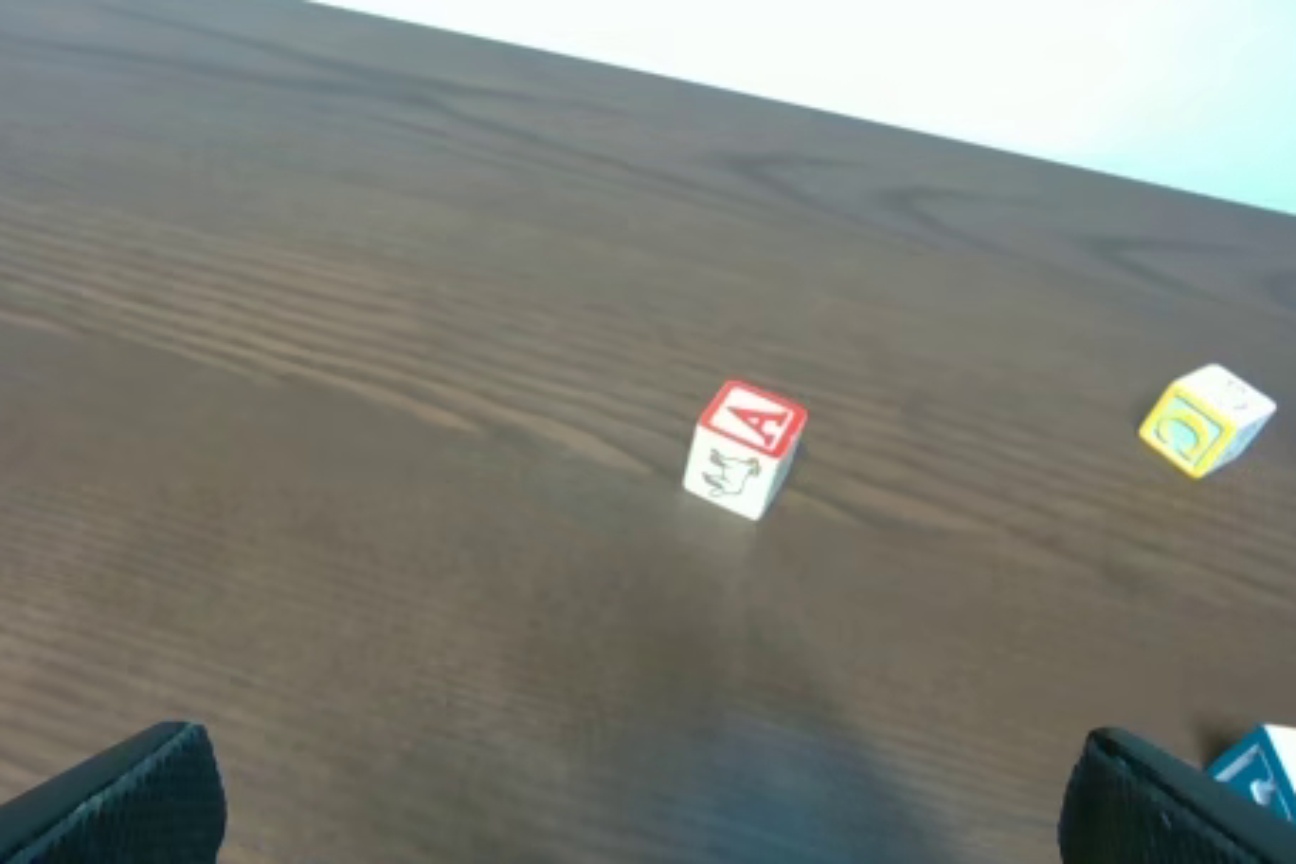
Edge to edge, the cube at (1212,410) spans 3.6cm.
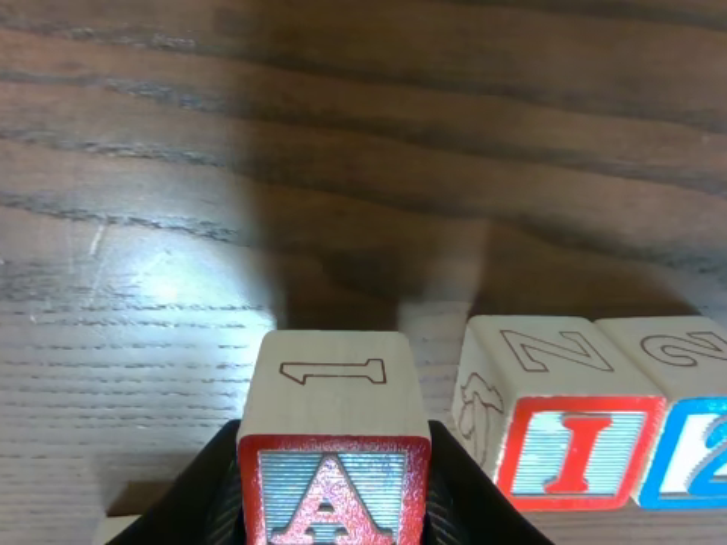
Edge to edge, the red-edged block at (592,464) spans 2.8cm.
